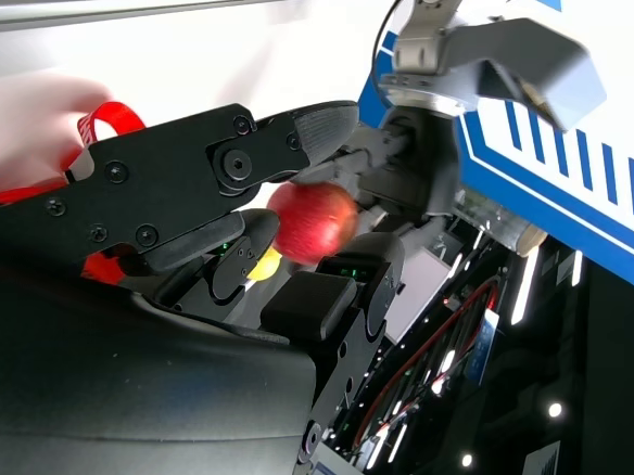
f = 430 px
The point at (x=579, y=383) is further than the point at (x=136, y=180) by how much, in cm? 283.7 cm
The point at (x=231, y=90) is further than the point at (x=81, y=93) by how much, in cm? 13.5 cm
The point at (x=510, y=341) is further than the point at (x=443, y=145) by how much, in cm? 358.0 cm
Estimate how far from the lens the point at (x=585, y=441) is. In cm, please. 255.7 cm
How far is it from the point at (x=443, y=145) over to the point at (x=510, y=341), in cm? 407.8 cm
